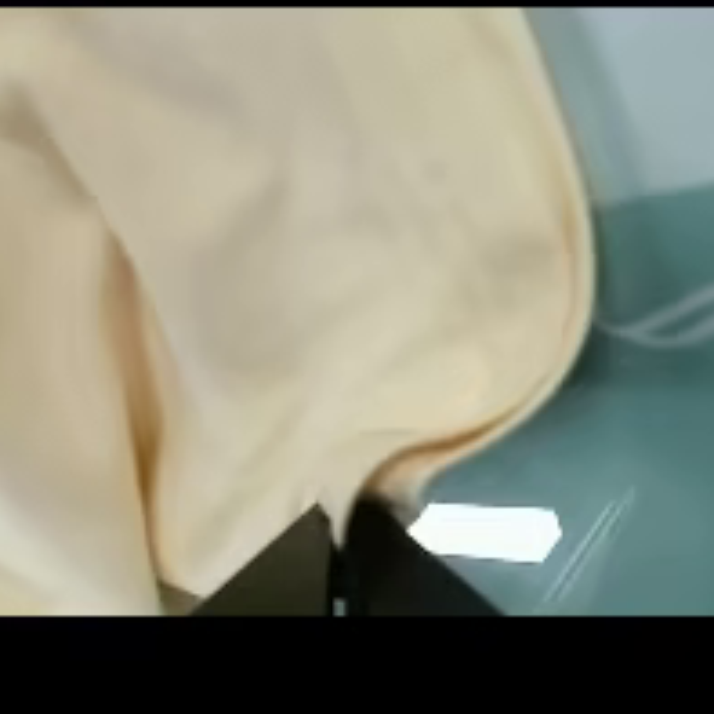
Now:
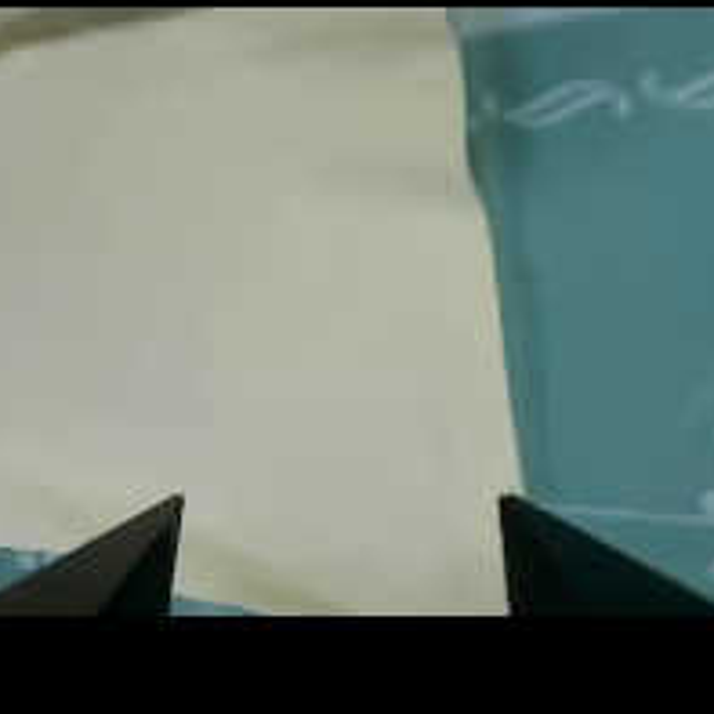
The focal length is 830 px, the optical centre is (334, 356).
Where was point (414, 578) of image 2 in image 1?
out of view
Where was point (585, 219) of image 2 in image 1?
out of view
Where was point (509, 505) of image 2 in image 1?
on the gripper
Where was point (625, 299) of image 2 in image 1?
out of view
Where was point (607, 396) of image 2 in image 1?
out of view
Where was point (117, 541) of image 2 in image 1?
on the gripper
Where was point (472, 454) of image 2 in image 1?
out of view
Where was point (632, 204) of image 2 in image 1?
out of view
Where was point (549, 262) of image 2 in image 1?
out of view
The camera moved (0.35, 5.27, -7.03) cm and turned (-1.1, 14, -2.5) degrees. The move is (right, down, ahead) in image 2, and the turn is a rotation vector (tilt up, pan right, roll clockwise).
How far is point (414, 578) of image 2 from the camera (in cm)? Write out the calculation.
Same point in image 1: out of view, so can't triangulate
Depth by eye ≈ 29.0 cm
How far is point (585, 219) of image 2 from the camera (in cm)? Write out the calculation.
Same point in image 1: out of view, so can't triangulate
Depth by eye ≈ 21.3 cm
